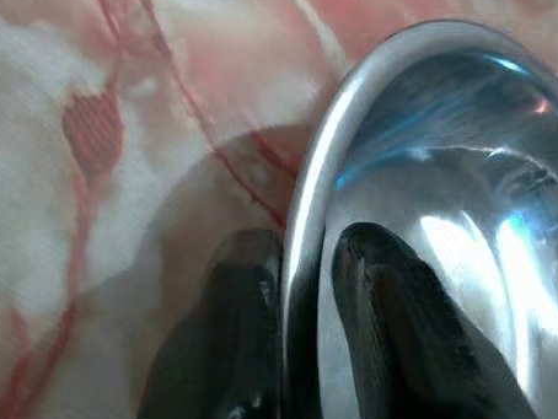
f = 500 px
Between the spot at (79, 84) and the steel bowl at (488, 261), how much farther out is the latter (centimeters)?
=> 6.1
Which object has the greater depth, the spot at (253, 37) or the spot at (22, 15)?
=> spot at (253, 37)
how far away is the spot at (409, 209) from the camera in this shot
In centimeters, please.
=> 16.2
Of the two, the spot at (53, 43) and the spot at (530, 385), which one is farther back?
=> spot at (530, 385)
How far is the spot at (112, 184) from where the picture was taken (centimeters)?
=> 11.3
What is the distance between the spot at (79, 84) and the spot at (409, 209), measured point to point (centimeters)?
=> 10.5
